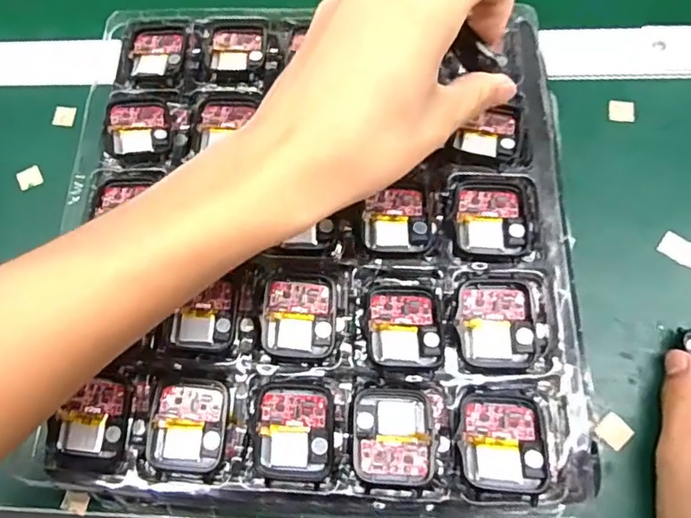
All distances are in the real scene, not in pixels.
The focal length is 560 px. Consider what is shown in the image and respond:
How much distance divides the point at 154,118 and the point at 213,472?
0.202 m

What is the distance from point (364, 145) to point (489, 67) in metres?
0.090

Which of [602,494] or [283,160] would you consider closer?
[283,160]

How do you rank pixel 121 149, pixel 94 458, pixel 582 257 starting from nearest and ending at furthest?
pixel 94 458
pixel 121 149
pixel 582 257

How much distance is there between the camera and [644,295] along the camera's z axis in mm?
368

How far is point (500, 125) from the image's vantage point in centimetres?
32.1

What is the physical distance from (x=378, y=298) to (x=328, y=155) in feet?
0.300

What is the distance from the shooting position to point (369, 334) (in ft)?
0.902

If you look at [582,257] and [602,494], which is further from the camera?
[582,257]

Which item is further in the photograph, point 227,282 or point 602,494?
point 602,494

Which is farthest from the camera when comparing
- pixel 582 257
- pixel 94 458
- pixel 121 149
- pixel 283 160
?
pixel 582 257

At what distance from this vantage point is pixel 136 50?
335 mm

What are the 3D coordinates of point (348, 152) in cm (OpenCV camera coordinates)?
(0.0, -4.2, 22.3)

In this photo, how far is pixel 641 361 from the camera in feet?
1.150

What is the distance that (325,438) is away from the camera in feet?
0.858

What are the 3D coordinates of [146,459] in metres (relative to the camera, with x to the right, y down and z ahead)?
(-0.095, 0.095, 0.257)

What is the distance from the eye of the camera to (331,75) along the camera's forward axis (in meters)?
0.220

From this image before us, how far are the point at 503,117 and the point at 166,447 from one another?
25.1cm

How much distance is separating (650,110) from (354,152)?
282mm

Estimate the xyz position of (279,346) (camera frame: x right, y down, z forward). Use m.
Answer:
(-0.034, 0.044, 0.278)

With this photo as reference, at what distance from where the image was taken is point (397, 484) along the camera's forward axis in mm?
259

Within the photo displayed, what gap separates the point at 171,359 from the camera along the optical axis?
0.909ft

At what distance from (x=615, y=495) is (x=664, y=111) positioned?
0.254 metres
